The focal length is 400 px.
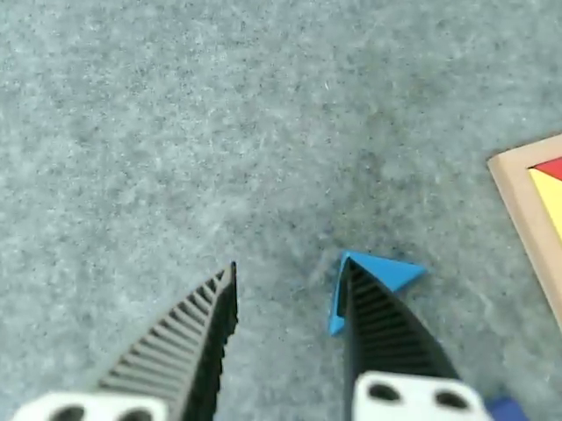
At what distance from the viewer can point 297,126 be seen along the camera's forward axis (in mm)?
186

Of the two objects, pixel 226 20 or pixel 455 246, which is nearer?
pixel 455 246

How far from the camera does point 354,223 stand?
17.5 centimetres

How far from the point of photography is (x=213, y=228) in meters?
0.177

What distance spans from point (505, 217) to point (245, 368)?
0.422ft

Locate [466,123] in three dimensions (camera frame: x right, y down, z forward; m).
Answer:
(0.087, -0.041, 0.183)

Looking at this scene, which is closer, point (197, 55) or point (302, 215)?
point (302, 215)

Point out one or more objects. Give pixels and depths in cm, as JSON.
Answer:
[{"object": "blue triangle", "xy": [386, 272], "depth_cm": 16.0}]

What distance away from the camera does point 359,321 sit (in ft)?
0.331

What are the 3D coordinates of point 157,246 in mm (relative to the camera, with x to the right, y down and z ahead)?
(-54, 15, 176)

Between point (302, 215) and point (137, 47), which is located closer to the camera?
point (302, 215)

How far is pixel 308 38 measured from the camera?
19.6cm

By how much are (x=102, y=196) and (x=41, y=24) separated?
0.331 ft

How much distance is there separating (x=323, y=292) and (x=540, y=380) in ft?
0.304

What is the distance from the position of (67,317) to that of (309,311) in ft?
0.342

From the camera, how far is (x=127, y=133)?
18.9 centimetres

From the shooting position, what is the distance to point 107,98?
19.4cm

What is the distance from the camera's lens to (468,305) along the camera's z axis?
16.6 centimetres
